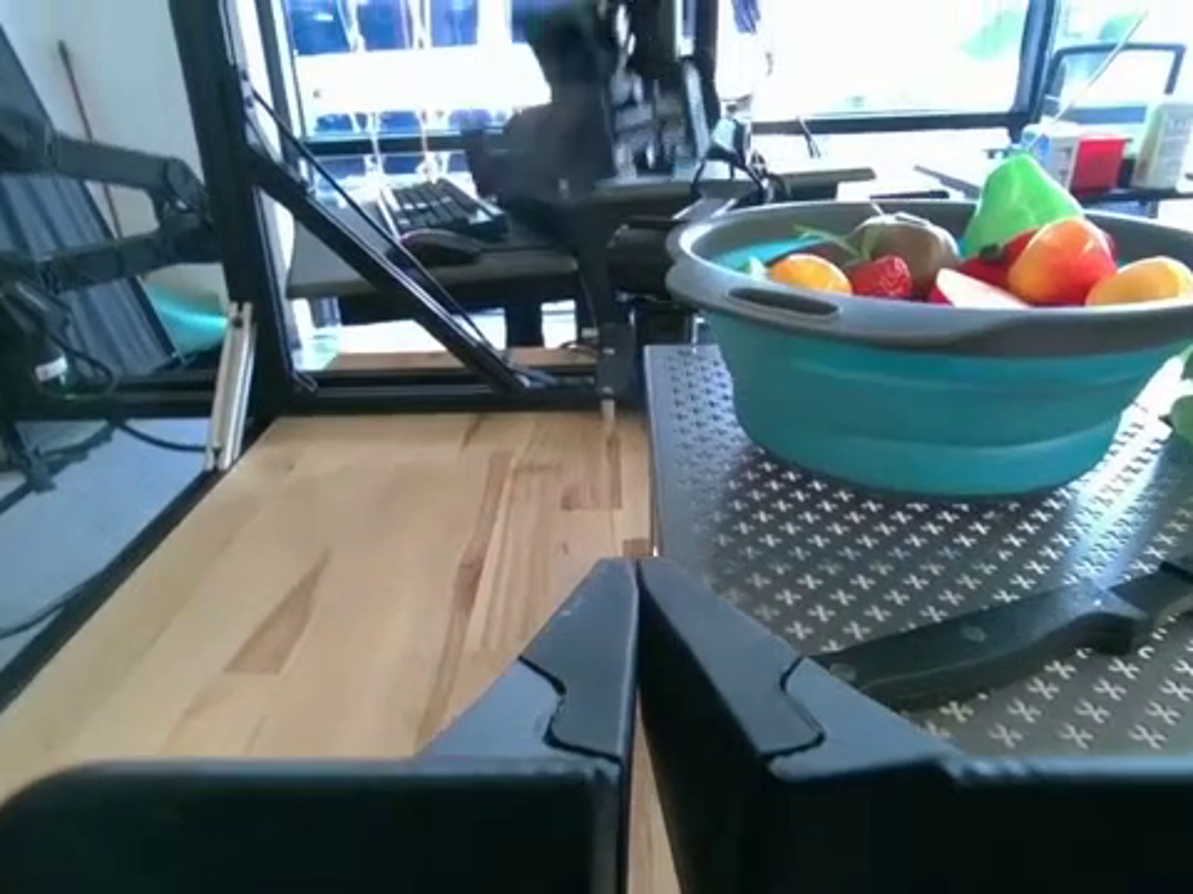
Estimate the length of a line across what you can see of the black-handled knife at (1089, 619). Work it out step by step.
Real span: about 1.7 cm
Endpoints: (1079, 584), (1098, 648)
Apparent span = sqrt((1098 - 1079)^2 + (648 - 584)^2) = 67 px
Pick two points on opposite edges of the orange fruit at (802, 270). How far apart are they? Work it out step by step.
Real span: about 2.2 cm
Endpoints: (775, 265), (845, 279)
Apparent span = sqrt((845 - 775)^2 + (279 - 265)^2) = 71 px
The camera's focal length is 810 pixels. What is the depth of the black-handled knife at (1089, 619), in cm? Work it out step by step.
Distance = focal length * real span / apparent span = 810 * 1.7 / 67 = 20.6 cm
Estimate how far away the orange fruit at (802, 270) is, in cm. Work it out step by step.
Distance = focal length * real span / apparent span = 810 * 2.2 / 71 = 25.1 cm
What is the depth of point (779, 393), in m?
0.27
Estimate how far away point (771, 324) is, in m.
0.22
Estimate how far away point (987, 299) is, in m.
0.25
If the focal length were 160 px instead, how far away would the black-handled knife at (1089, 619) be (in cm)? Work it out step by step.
Distance = focal length * real span / apparent span = 160 * 1.7 / 67 = 4.1 cm
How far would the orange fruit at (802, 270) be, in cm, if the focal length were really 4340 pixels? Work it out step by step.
Distance = focal length * real span / apparent span = 4340 * 2.2 / 71 = 134.5 cm
